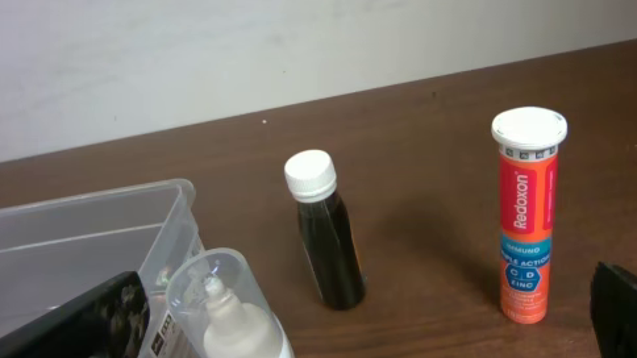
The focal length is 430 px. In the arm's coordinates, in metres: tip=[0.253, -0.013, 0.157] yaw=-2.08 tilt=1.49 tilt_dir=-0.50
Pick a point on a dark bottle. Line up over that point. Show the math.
Dark bottle: pixel (324, 233)
Going straight down, the gripper lands: below the image
Offset right in the image ≈ -0.036 m
Offset up in the image ≈ 0.139 m
Image right, in the arm's axes = (cos(yaw), sin(yaw)) = (cos(-2.08), sin(-2.08)) = (-0.487, -0.873)
Image up, in the arm's axes = (-sin(yaw), cos(yaw)) = (0.873, -0.487)
Move = offset right × image right + offset up × image up = -0.036 × (-0.487, -0.873) + 0.139 × (0.873, -0.487) = (0.139, -0.036) m
New position = tip + move = (0.253, -0.013) + (0.139, -0.036) = (0.392, -0.049) m
Distance to move = √(0.139² + (-0.036)²) = 0.144 m
Already lined up (within 0.02 m)? 0.144 ≥ 0.02, so no
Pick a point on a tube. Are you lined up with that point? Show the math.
Tube: pixel (527, 220)
Going straight down, the gripper lands: below the image
Offset right in the image ≈ 0.077 m
Offset up in the image ≈ 0.107 m
Image right, in the arm's axes = (cos(yaw), sin(yaw)) = (cos(-2.08), sin(-2.08)) = (-0.487, -0.873)
Image up, in the arm's axes = (-sin(yaw), cos(yaw)) = (0.873, -0.487)
Move = offset right × image right + offset up × image up = 0.077 × (-0.487, -0.873) + 0.107 × (0.873, -0.487) = (0.056, -0.119) m
New position = tip + move = (0.253, -0.013) + (0.056, -0.119) = (0.309, -0.132) m
Distance to move = √(0.056² + (-0.119)²) = 0.132 m
Lined up (within 0.02 m)? 0.132 ≥ 0.02, so no
